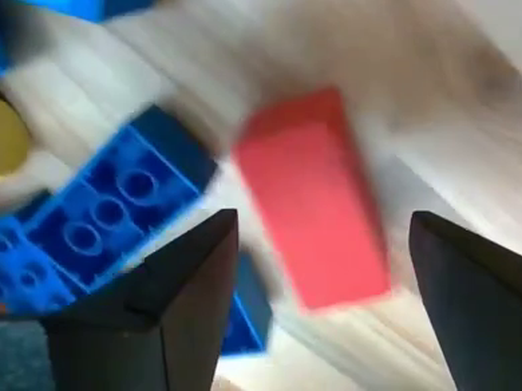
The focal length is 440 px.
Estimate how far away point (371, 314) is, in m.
0.171
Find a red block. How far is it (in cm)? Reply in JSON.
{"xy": [315, 198], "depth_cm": 11.8}
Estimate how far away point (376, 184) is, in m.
0.146
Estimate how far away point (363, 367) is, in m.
0.183
